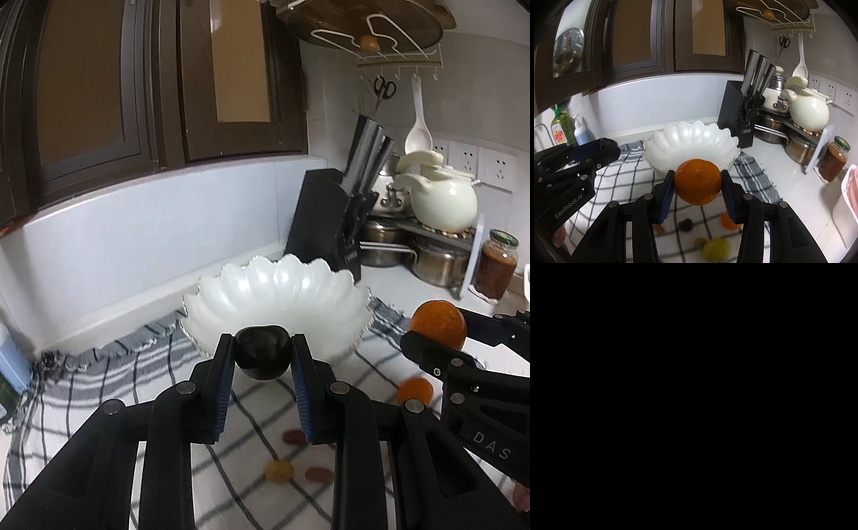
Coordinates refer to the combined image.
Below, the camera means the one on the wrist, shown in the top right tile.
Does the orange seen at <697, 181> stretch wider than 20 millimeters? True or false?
True
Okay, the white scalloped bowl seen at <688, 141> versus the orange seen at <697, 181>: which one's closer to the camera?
The orange
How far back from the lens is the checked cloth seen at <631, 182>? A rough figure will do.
301 millimeters
